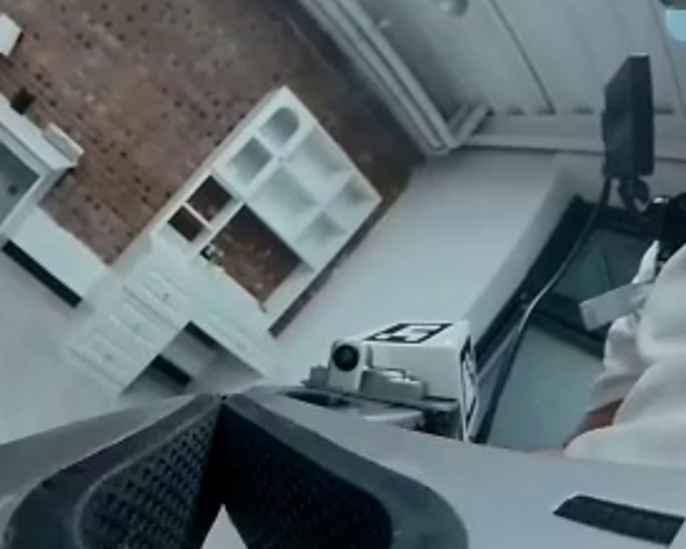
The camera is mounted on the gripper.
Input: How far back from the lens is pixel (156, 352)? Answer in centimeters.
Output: 175.1cm
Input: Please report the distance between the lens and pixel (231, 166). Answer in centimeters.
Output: 199.9cm
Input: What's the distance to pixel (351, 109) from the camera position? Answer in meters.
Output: 2.592m
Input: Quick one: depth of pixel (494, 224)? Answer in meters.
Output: 2.242m
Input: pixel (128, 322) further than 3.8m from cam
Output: No
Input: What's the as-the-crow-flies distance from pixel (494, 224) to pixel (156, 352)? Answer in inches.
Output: 77.8in
